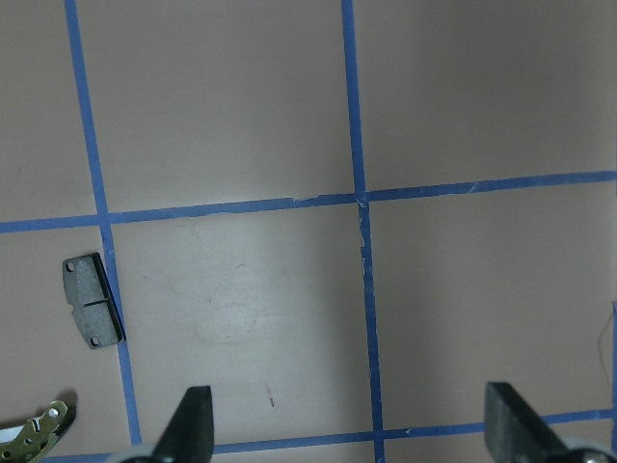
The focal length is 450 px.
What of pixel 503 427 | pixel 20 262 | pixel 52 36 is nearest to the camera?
pixel 503 427

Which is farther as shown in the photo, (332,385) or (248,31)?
(332,385)

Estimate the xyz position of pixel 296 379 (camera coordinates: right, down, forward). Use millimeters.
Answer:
(-20, 149, 456)

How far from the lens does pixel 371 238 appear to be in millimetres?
429

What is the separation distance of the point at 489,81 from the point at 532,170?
3.59 inches

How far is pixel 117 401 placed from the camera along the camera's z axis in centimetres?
45.7

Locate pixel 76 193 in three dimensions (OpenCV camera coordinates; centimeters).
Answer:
(-22.2, -3.6, 41.7)

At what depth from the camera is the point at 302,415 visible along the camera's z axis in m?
0.464

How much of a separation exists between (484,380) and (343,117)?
0.300m

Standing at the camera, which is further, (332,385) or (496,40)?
(332,385)

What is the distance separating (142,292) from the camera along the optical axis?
1.430 feet

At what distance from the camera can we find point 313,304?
441mm

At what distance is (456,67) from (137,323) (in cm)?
38.3

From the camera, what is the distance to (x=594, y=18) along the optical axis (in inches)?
15.28

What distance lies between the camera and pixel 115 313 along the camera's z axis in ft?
1.430

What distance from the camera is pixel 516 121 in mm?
406

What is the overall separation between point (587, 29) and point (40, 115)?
0.489 meters

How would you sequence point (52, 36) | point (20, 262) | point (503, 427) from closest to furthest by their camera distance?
point (503, 427), point (52, 36), point (20, 262)

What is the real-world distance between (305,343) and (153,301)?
154mm

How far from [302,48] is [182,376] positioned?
335 mm

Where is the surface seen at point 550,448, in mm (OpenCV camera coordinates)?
(54, 50, 104)

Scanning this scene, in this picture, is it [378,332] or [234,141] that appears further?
[378,332]

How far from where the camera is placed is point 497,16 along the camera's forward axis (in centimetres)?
38.8
